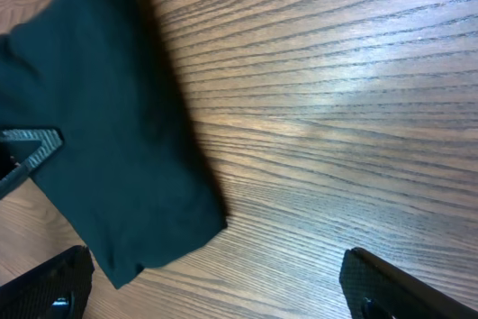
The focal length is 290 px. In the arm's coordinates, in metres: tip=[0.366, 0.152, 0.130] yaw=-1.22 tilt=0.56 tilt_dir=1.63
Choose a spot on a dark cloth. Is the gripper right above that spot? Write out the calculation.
Dark cloth: at (67, 76)
Where the gripper would land: (316, 158)
Error right in the picture ≈ -0.188 m
Error up in the picture ≈ 0.056 m
Picture right, in the arm's axes = (cos(yaw), sin(yaw)) = (cos(-1.22), sin(-1.22)) = (0.344, -0.939)
Picture up, in the arm's axes = (-sin(yaw), cos(yaw)) = (0.939, 0.344)
Move = error right · picture right + error up · picture up = -0.188 · (0.344, -0.939) + 0.056 · (0.939, 0.344) = (-0.012, 0.196) m
New position = tip + move = (0.366, 0.152) + (-0.012, 0.196) = (0.354, 0.348) m
Length of the move = √((-0.012)² + 0.196²) = 0.196 m
Lined up (within 0.02 m)? 0.196 ≥ 0.02, so no
